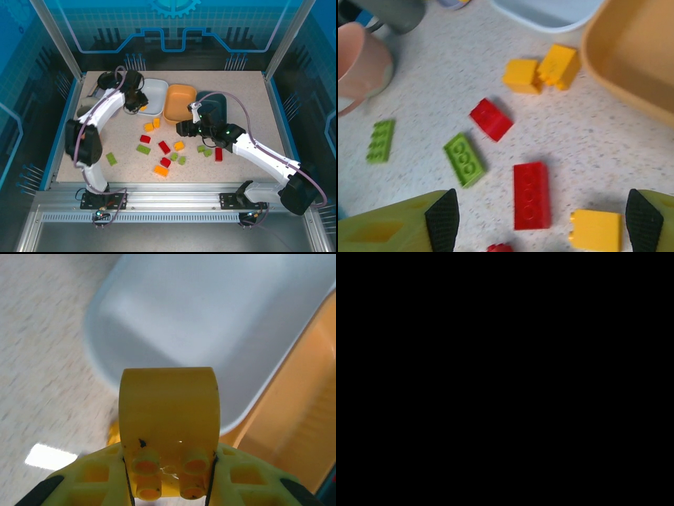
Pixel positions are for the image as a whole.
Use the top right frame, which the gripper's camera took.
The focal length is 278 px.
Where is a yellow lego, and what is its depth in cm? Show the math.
Position in the image: (596, 231)
Endpoints: (594, 250), (598, 211)
Size in the image = √((598 − 594)² + (250 − 211)²) = 39 px
Physical size ≈ 3.1 cm
Distance from the camera = focal length × physical size ÷ size in the image = 278 × 3.1 ÷ 39 = 22.1 cm
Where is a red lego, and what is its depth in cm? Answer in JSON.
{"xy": [531, 195], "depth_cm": 27.4}
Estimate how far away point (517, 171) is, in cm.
29.0
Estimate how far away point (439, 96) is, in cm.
40.5
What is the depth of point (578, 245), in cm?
23.2
